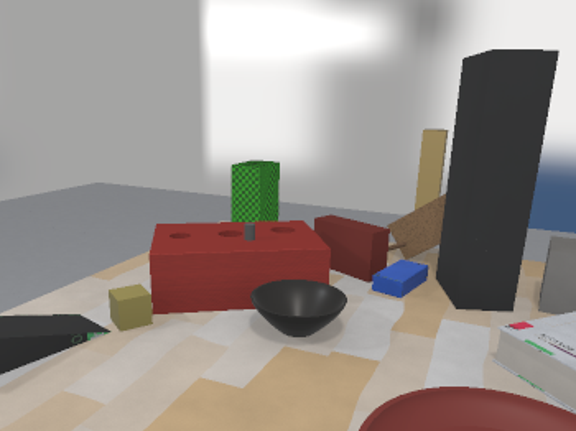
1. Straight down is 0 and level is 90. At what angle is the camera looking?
77°
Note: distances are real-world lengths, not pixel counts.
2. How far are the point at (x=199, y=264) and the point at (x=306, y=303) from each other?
4.0 inches
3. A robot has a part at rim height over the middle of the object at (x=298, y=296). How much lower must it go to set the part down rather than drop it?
1.0 inches
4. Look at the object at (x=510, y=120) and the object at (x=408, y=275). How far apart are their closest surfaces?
0.4 inches
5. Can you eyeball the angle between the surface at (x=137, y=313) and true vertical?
0°
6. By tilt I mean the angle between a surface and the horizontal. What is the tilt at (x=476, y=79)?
90°
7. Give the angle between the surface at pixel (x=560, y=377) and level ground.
90°
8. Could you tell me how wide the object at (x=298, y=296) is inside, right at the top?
3.0 inches
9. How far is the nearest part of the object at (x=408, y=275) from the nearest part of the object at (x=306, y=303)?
3.2 inches
